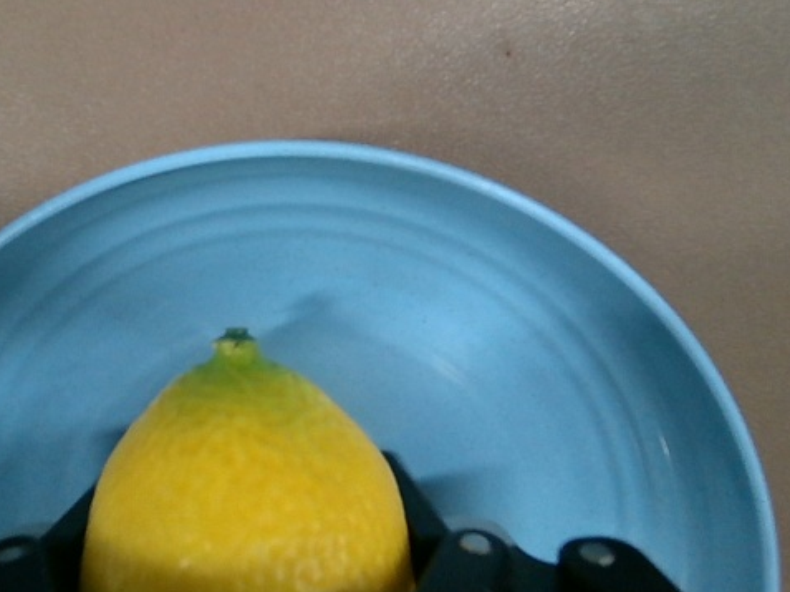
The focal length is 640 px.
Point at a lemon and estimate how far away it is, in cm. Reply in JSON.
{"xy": [249, 514], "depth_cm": 9.5}
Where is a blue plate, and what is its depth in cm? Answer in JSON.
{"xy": [502, 354], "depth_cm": 13.9}
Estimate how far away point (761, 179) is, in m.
0.14
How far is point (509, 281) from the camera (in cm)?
13.2
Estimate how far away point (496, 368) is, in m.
0.14
